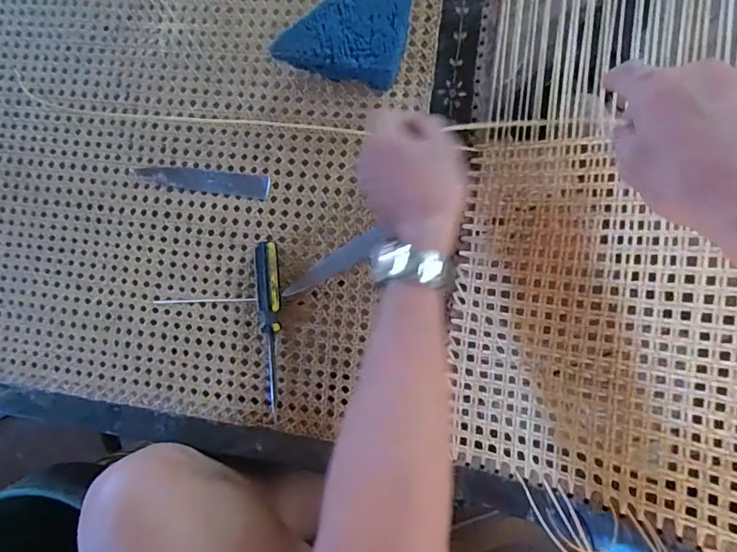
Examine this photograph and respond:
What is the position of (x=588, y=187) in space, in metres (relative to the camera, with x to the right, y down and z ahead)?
(0.182, -0.073, 0.396)

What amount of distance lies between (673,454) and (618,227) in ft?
0.564

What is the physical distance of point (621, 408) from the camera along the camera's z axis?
1.226 feet

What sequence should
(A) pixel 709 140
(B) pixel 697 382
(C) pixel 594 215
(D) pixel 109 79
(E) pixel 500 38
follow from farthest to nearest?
(D) pixel 109 79, (E) pixel 500 38, (C) pixel 594 215, (B) pixel 697 382, (A) pixel 709 140

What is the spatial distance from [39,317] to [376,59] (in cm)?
42.9

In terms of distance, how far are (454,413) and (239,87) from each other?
384 millimetres

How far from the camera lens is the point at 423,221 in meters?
0.353

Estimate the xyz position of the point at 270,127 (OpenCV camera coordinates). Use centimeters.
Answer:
(-9.8, -14.9, 47.2)

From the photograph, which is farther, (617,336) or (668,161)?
(617,336)

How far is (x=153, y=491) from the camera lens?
0.405 metres

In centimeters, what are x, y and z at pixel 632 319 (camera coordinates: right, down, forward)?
(20.3, 3.3, 37.2)

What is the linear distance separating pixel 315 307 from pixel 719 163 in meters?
0.329

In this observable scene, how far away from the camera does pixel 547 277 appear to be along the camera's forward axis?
0.409 m

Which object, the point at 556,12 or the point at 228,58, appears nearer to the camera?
the point at 556,12

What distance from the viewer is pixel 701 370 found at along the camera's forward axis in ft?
1.123

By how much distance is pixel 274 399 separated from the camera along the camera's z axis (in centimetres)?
46.0

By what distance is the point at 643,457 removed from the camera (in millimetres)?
363

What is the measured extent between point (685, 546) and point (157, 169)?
55.3cm

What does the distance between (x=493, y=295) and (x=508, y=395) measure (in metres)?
0.089

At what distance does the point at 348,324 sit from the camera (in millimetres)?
459

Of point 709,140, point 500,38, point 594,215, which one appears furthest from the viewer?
point 500,38

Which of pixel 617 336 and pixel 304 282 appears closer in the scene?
pixel 617 336

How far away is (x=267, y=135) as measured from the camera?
0.474m
